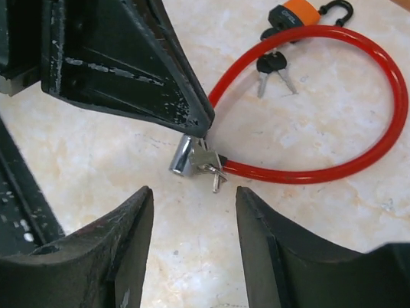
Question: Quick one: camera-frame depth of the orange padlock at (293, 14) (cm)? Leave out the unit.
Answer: 33.4

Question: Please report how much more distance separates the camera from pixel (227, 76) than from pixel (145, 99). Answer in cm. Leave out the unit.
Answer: 16.5

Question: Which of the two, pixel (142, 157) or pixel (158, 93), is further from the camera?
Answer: pixel (142, 157)

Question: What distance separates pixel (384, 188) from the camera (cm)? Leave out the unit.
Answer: 27.9

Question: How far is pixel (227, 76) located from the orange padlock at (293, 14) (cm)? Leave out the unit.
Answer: 10.5

